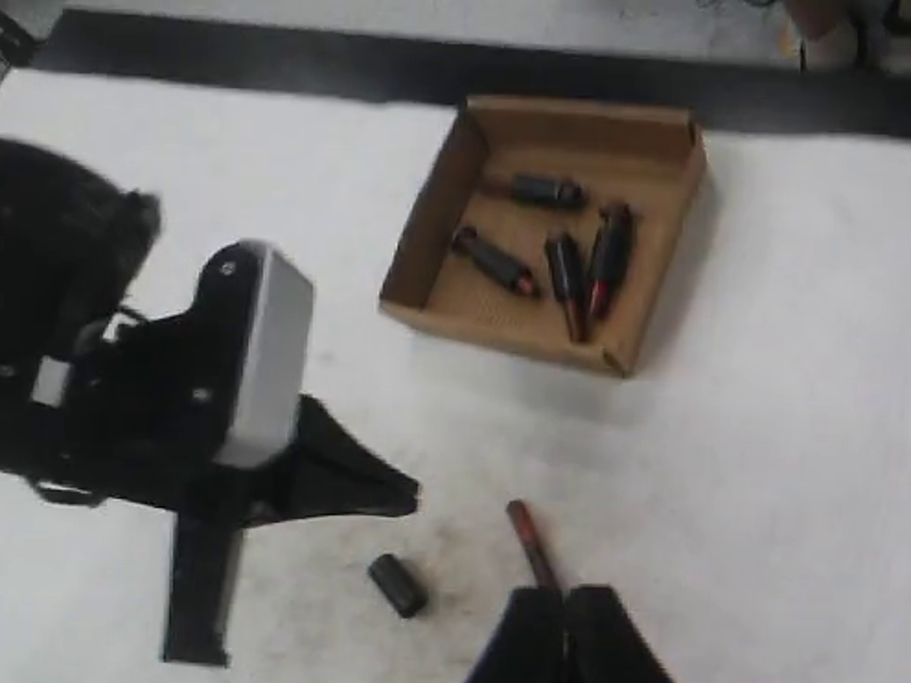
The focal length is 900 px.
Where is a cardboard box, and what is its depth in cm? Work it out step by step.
Position in the image: (634, 155)
Opposite edges: (501, 348), (588, 104)
Size in the image = √((588 - 501)² + (348 - 104)²) = 259 px
True size ≈ 15.9 cm
Distance = focal length · true size / size in the image = 900 · 15.9 / 259 = 55.3 cm
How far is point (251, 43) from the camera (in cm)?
73.4
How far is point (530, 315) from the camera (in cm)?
53.5
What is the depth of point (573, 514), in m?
0.48
